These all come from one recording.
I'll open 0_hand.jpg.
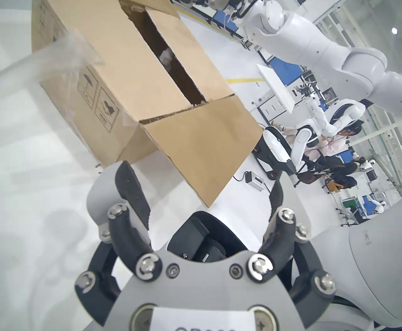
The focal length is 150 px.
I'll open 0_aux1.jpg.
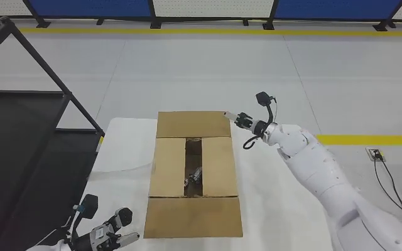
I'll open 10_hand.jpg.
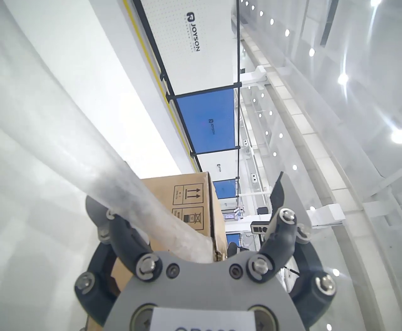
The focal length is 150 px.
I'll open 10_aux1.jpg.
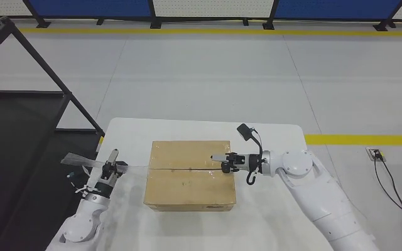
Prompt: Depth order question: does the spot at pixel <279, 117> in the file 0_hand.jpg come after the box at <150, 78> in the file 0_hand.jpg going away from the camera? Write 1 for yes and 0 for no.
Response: 1

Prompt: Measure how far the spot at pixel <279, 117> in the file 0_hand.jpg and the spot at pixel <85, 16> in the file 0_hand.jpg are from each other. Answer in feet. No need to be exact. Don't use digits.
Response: eleven feet

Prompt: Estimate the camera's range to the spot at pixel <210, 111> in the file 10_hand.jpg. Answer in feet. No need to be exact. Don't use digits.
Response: nine feet

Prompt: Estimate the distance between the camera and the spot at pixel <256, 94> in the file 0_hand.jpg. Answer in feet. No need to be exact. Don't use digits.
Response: eleven feet

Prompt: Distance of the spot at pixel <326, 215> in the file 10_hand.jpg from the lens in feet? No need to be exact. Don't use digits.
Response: fourteen feet

